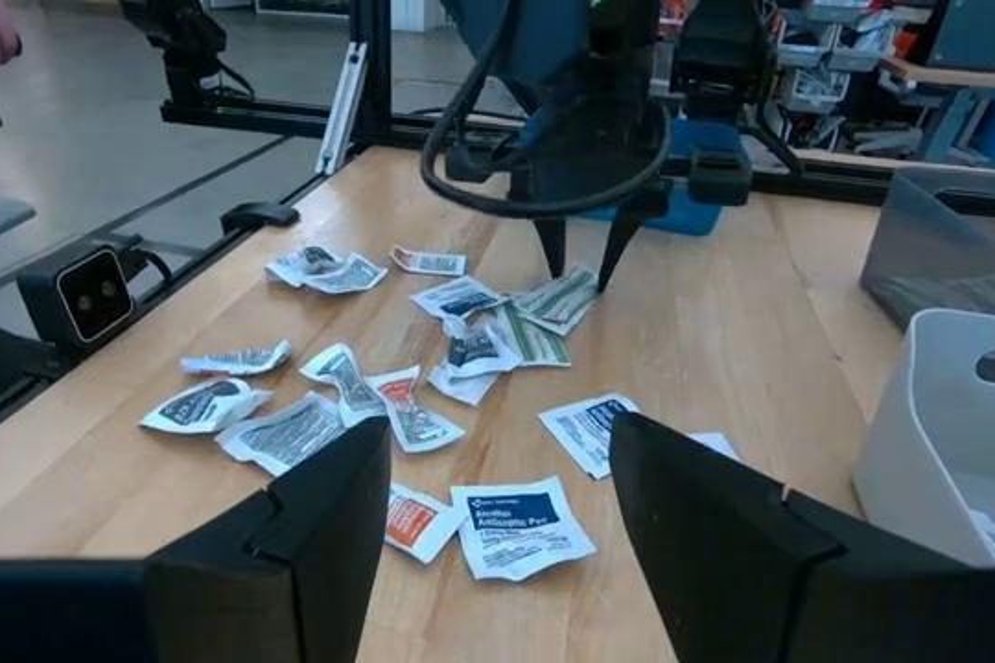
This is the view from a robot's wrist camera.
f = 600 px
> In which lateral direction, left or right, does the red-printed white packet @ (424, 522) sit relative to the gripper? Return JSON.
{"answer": "left"}
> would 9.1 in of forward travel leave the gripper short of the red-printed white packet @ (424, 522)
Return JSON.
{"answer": false}
